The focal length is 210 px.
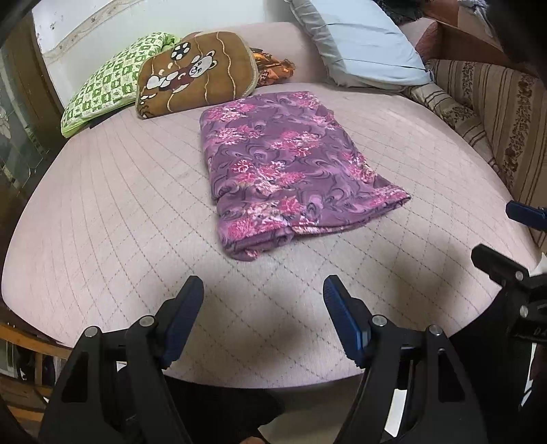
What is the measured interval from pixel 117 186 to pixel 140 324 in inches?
13.50

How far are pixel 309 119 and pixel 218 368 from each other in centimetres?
34.8

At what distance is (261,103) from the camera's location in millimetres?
314

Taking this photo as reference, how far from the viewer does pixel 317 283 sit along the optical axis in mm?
192

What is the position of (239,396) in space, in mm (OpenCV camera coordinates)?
(-21, 153, 140)

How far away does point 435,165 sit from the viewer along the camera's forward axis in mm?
280

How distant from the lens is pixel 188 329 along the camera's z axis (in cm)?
8.1

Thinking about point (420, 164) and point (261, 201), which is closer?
point (261, 201)

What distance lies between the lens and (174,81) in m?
0.476

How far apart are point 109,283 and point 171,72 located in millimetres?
617

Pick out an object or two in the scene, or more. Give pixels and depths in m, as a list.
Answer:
- orange cloth (273,68): 0.488 m
- pink quilted bed (119,212): 0.273 m
- green checked cushion (112,82): 0.448 m
- brown bear cushion (198,72): 0.461 m

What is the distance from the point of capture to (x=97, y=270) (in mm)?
215

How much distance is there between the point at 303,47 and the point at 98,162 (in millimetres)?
656

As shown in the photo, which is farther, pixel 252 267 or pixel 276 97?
pixel 276 97

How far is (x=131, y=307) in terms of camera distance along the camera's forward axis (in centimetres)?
18.7

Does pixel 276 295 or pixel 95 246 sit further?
pixel 95 246

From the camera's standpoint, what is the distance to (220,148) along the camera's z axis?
0.266 metres

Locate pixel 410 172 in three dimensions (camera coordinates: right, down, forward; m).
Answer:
(0.237, -0.083, 0.272)
